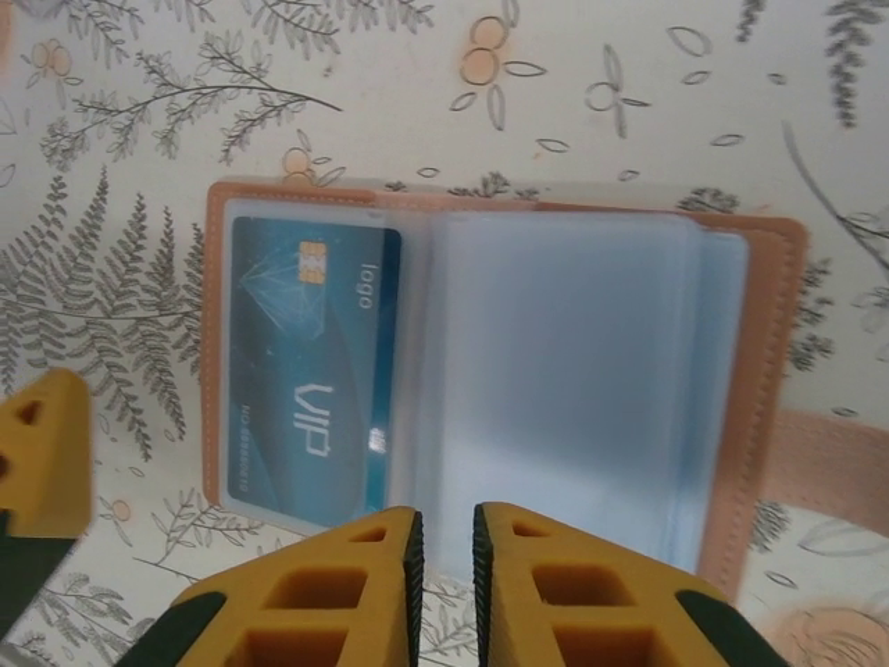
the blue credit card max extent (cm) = 8.7
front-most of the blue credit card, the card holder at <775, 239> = card holder
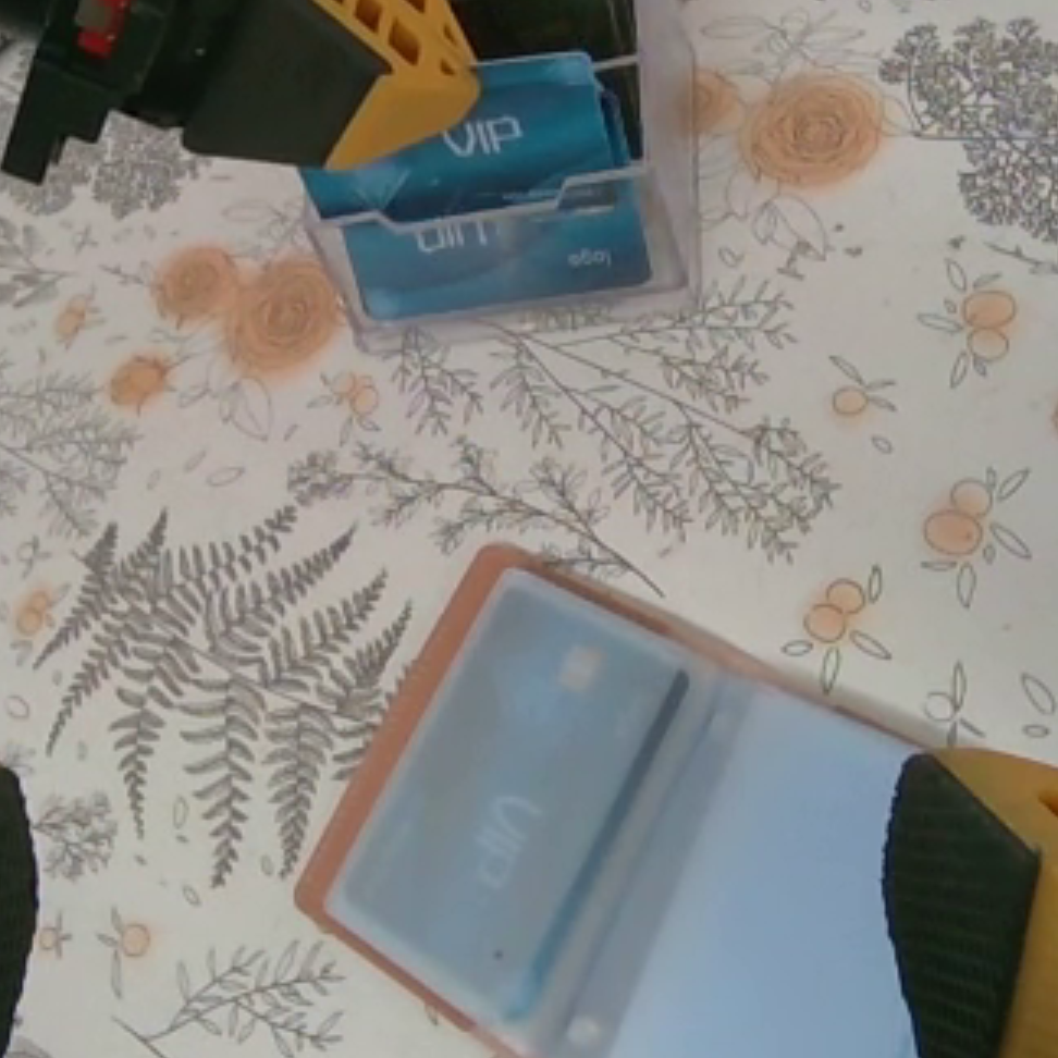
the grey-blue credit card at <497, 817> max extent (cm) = 9.4
